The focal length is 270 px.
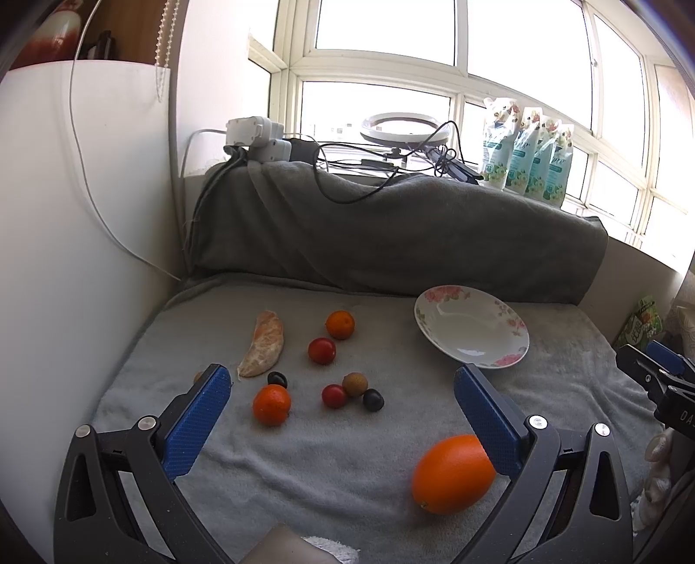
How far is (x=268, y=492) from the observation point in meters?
0.167

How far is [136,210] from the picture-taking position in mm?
284

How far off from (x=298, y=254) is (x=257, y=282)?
0.093m

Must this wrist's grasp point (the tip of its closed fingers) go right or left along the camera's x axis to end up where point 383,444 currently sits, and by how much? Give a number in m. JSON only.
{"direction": "right", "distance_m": 0.039}

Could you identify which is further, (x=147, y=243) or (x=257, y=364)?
(x=147, y=243)

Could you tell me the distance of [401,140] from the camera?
540 mm

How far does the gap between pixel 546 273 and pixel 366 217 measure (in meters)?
0.368

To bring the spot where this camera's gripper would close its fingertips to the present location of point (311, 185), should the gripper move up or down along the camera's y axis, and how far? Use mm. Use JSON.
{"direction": "up", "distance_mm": 171}

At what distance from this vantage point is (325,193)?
32.9cm

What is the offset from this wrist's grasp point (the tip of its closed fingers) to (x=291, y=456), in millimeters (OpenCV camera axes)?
(-45, 115, 70)

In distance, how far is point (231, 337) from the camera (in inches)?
12.84

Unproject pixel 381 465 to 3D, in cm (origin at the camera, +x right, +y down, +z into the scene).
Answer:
(3.5, 15.8, 19.8)

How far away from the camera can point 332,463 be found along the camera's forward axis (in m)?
0.199

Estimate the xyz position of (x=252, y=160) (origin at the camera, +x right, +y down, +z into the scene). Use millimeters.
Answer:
(-139, -198, 365)

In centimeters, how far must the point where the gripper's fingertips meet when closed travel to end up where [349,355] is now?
19.6

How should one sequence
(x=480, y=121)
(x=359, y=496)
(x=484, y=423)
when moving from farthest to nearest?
(x=480, y=121) > (x=359, y=496) > (x=484, y=423)

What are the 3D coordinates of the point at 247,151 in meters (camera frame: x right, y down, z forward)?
(-0.151, -0.219, 0.368)

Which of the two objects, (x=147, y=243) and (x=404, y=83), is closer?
(x=147, y=243)

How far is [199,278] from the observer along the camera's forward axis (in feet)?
1.377

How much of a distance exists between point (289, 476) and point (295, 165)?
1.223ft

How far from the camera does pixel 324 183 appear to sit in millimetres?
329

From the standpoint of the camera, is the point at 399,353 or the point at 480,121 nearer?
the point at 399,353

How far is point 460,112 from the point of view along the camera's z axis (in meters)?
0.873

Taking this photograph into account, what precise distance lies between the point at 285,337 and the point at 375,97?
1059 mm

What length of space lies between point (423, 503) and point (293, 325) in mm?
273

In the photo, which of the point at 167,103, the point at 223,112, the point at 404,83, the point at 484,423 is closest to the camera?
the point at 484,423

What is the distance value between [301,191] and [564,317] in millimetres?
537
